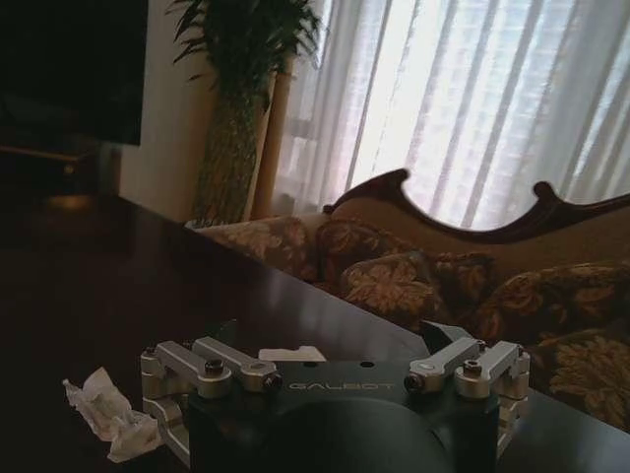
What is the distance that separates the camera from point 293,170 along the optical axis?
2.76m

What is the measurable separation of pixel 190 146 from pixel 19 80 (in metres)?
1.10

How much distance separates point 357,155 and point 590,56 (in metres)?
1.24

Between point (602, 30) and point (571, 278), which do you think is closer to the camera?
point (571, 278)

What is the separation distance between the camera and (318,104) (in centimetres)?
256.5

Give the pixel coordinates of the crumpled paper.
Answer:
(106, 419)

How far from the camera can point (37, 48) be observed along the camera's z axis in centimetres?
185.7

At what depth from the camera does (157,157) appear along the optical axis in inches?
103.88

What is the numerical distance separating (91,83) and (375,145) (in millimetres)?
1617

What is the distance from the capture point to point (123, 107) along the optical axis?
2.13 meters

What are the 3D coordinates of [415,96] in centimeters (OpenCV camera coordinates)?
(59.8, -81.5, 219.3)

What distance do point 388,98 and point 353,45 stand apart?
41.3 cm

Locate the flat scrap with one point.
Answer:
(290, 353)

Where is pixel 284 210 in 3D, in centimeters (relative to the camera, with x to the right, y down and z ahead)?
(-19.1, -20.9, 283.0)

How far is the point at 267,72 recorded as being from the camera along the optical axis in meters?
2.00

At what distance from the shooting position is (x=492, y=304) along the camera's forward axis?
4.213 ft

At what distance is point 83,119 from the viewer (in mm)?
2065

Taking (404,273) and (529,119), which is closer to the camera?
(404,273)
